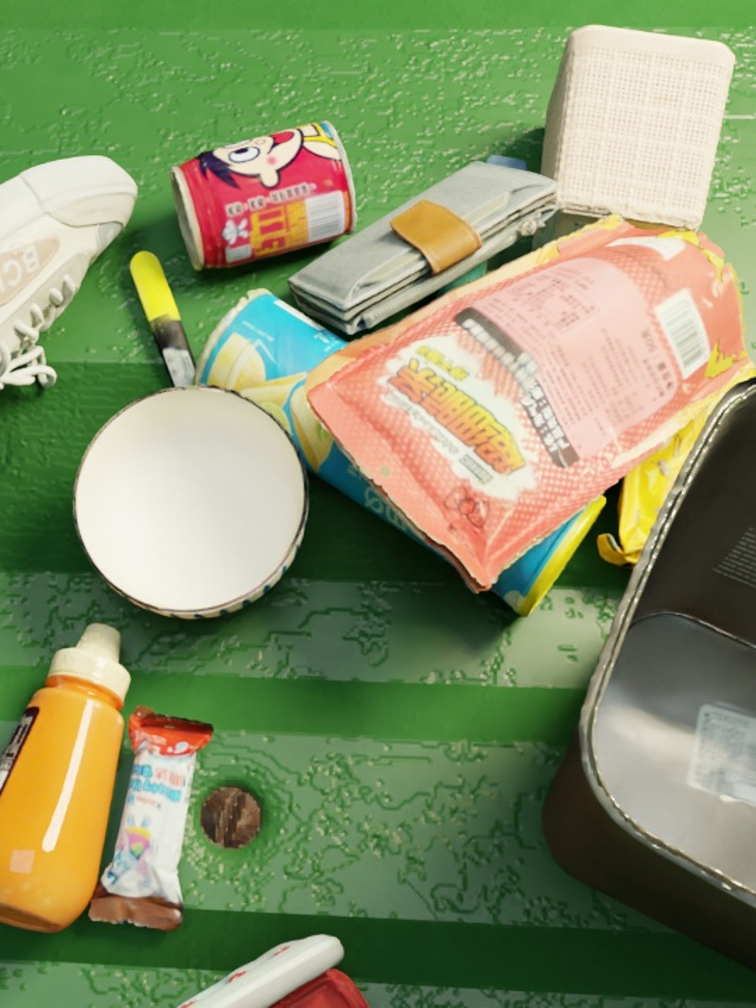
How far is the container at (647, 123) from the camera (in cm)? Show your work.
Edges: (635, 29), (636, 221)
True size parallel to the image plane ≈ 10.6 cm
Size in pixels = √((636 - 635)² + (221 - 29)²) = 192 px
Focal length ≈ 1280 px
Distance = focal length · true size / size in pixels = 1280 · 10.6 / 192 = 70.7 cm
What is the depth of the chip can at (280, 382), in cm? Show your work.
Edges: (217, 324), (570, 560)
True size parallel to the image plane ≈ 22.0 cm
Size in pixels = √((570 - 217)² + (560 - 324)²) = 425 px
Distance = focal length · true size / size in pixels = 1280 · 22.0 / 425 = 66.3 cm
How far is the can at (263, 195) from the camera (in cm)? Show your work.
Edges: (179, 220), (351, 173)
True size parallel to the image plane ≈ 10.2 cm
Size in pixels = √((351 - 179)² + (220 - 173)²) = 178 px
Distance = focal length · true size / size in pixels = 1280 · 10.2 / 178 = 73.3 cm
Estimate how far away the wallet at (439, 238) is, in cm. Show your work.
Edges: (307, 313), (541, 174)
True size parallel to the image plane ≈ 14.6 cm
Size in pixels = √((541 - 307)² + (313 - 174)²) = 272 px
Distance = focal length · true size / size in pixels = 1280 · 14.6 / 272 = 68.7 cm
